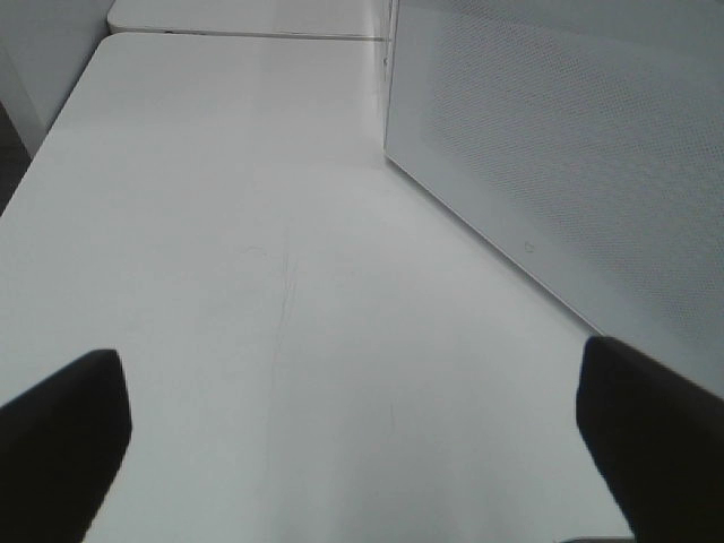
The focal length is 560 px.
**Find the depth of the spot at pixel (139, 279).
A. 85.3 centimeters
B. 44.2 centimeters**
B.

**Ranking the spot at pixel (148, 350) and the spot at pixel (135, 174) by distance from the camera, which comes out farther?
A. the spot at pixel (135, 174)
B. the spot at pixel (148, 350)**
A.

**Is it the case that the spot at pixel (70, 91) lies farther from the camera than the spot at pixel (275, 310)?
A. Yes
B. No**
A.

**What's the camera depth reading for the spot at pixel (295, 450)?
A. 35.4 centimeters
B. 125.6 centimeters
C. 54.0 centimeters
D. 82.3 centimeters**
A.

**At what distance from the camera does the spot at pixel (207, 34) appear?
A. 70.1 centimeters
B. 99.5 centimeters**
A.

